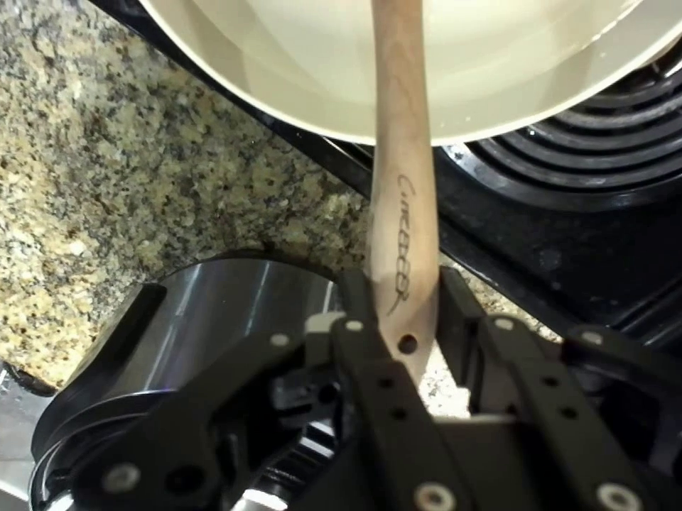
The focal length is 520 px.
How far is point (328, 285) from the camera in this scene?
38.7 centimetres

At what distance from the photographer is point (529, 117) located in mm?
245

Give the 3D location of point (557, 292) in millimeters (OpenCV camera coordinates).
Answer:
(149, 25, 371)

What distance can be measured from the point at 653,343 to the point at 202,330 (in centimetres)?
30.0

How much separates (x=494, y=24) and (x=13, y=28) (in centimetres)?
31.7

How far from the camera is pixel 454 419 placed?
99mm

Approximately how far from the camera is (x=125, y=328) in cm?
32.8

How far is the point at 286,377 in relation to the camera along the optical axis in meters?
0.114

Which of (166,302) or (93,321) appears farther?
(93,321)

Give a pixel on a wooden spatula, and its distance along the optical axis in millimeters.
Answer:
(405, 205), 164 millimeters

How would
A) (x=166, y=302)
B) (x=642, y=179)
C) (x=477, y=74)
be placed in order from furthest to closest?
(x=166, y=302), (x=642, y=179), (x=477, y=74)

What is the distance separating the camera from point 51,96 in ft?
1.223

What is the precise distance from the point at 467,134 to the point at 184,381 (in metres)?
0.194

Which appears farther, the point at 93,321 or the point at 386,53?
the point at 93,321

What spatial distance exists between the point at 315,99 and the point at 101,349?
197 millimetres

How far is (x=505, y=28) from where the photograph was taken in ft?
0.877

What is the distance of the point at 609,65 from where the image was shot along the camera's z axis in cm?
24.0

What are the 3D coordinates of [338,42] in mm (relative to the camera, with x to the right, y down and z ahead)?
(-2, -114, 279)
